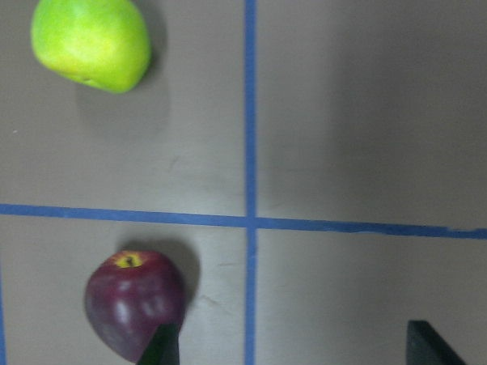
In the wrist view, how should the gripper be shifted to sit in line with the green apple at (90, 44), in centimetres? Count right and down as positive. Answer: (-12.8, -14.8)
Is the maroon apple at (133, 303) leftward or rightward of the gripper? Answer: left
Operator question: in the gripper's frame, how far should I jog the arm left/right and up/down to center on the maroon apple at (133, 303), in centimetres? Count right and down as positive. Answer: (-11.1, 4.0)
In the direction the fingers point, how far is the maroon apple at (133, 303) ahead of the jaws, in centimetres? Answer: 12.3
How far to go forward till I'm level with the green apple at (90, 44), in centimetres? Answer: 10.7
